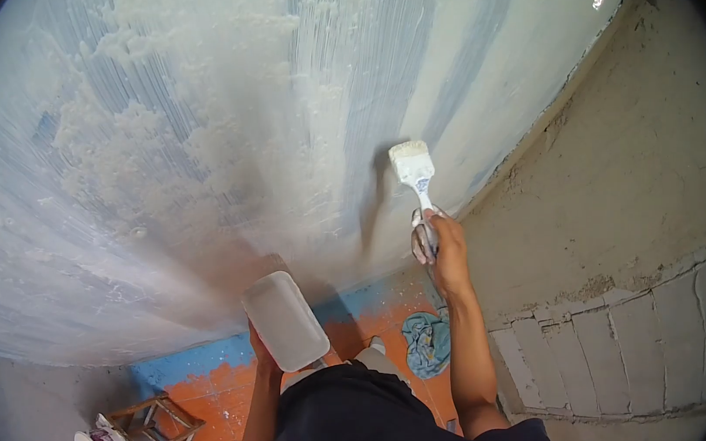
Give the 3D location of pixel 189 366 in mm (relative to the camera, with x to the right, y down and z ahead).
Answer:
(-1034, 914, 1275)

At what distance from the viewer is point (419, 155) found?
0.371 meters

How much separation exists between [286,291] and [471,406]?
0.434 metres

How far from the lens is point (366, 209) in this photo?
23.64 inches

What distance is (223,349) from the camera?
4.522 ft

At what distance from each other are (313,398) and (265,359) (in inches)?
5.26

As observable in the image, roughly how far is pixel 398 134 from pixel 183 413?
6.385 ft

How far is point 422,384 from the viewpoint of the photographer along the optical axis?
1280 mm

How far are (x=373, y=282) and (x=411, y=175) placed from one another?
1.315 meters

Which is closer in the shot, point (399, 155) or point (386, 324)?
point (399, 155)

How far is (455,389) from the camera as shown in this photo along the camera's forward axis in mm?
383

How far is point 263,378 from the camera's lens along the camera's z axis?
0.455 metres

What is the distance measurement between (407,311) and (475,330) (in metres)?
1.311

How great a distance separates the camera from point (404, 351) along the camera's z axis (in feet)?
4.746

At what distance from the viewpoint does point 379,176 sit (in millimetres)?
497

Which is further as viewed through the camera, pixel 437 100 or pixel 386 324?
pixel 386 324

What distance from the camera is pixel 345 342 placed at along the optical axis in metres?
1.460

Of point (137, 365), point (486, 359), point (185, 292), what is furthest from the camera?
point (137, 365)

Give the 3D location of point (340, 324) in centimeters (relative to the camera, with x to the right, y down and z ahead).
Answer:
(-7.5, 62.1, 151.2)

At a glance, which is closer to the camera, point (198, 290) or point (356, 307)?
point (198, 290)

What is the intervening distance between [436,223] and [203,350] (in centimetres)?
165.1

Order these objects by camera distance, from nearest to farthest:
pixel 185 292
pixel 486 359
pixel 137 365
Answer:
pixel 486 359 < pixel 185 292 < pixel 137 365

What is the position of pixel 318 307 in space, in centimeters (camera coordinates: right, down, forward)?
(-21.1, 53.4, 159.0)
